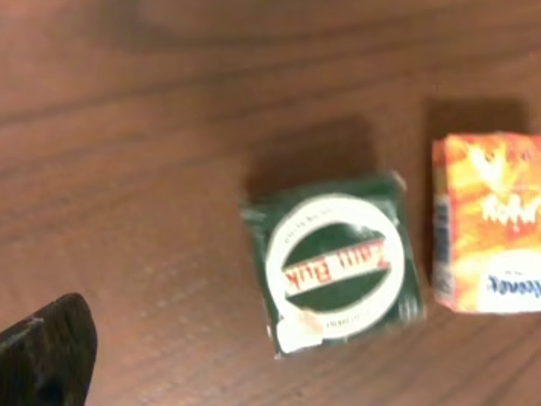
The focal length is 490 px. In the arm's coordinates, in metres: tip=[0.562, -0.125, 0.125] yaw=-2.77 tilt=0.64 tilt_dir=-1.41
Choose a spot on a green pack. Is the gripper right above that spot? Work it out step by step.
Green pack: pixel (332, 250)
Going straight down, the gripper lands at: (291, 280)
Offset right in the picture ≈ 0.017 m
Offset up in the picture ≈ 0.011 m
Picture right, in the arm's axes = (cos(yaw), sin(yaw)) = (cos(-2.77), sin(-2.77)) = (-0.932, -0.363)
Picture up, in the arm's axes = (-sin(yaw), cos(yaw)) = (0.363, -0.932)
Move = offset right × picture right + offset up × picture up = 0.017 × (-0.932, -0.363) + 0.011 × (0.363, -0.932) = (-0.012, -0.016) m
Target = tip + move = (0.562, -0.125) + (-0.012, -0.016) = (0.550, -0.141) m
Distance to move = √((-0.012)² + (-0.016)²) = 0.02000 m
Lined up (within 0.02 m)? 0.02000 ≥ 0.02, so no
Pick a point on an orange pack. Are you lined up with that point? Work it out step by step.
Orange pack: pixel (502, 267)
Going straight down, the gripper lands at: (291, 280)
Offset right in the picture ≈ 0.093 m
Offset up in the picture ≈ 0.005 m
Picture right, in the arm's axes = (cos(yaw), sin(yaw)) = (cos(-2.77), sin(-2.77)) = (-0.932, -0.363)
Picture up, in the arm's axes = (-sin(yaw), cos(yaw)) = (0.363, -0.932)
Move = offset right × picture right + offset up × picture up = 0.093 × (-0.932, -0.363) + 0.005 × (0.363, -0.932) = (-0.085, -0.038) m
Target = tip + move = (0.562, -0.125) + (-0.085, -0.038) = (0.477, -0.163) m
Distance to move = √((-0.085)² + (-0.038)²) = 0.093 m
Lined up (within 0.02 m)? 0.093 ≥ 0.02, so no
